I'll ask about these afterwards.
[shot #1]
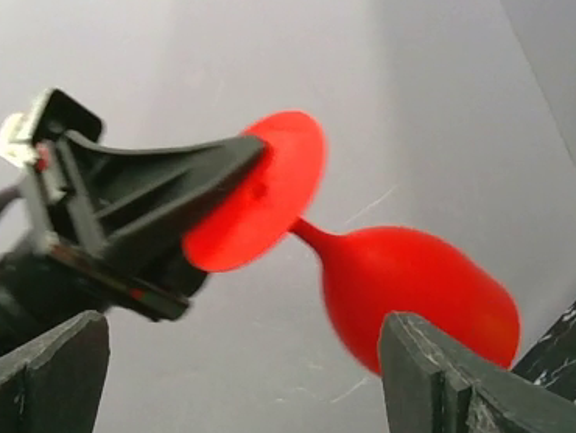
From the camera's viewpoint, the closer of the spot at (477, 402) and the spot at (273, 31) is the spot at (477, 402).
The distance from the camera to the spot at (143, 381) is twenty-seven inches.
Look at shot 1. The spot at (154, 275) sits eleven inches from the camera.
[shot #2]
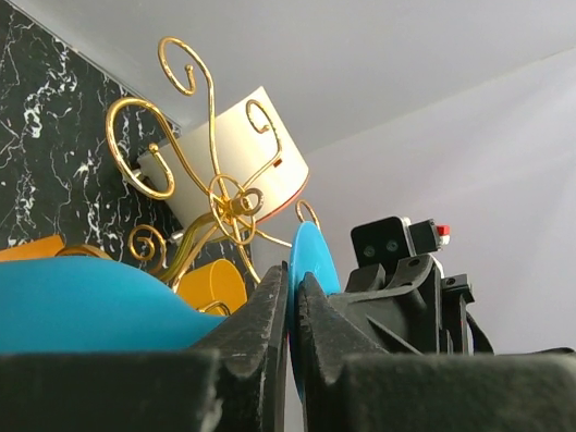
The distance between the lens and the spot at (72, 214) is twenty-three inches.
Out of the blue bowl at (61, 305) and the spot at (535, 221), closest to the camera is the blue bowl at (61, 305).
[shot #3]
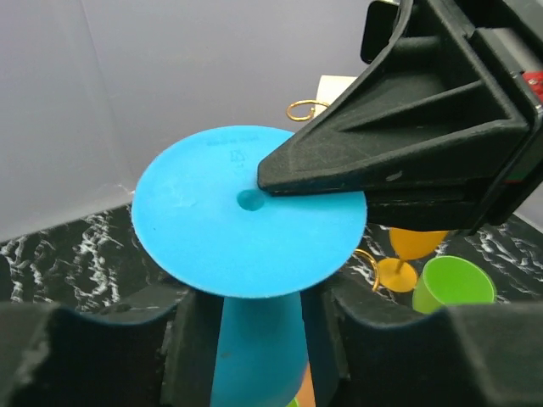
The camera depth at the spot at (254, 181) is four inches.
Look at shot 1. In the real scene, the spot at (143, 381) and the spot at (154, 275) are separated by eighteen inches, point to point.
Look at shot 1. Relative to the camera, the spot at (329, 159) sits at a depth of twenty-nine inches.
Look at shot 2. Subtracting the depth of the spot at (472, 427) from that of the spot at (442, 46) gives thirty-two inches.
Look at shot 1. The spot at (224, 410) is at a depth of twenty-eight inches.
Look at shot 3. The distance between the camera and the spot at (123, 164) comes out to twenty-nine inches.
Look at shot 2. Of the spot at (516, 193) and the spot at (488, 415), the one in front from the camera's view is the spot at (488, 415).
